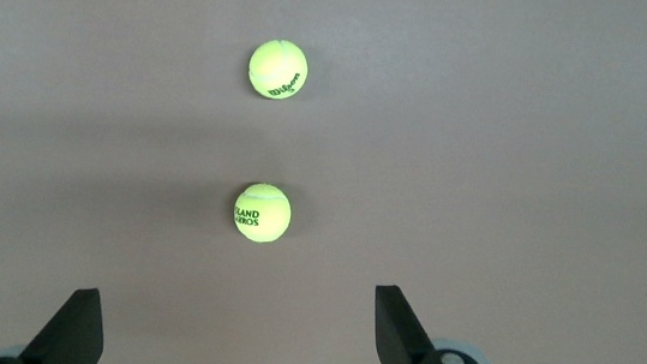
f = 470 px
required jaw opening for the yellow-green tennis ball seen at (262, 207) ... 6.5 cm.
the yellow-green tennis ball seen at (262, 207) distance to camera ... 53.4 cm.
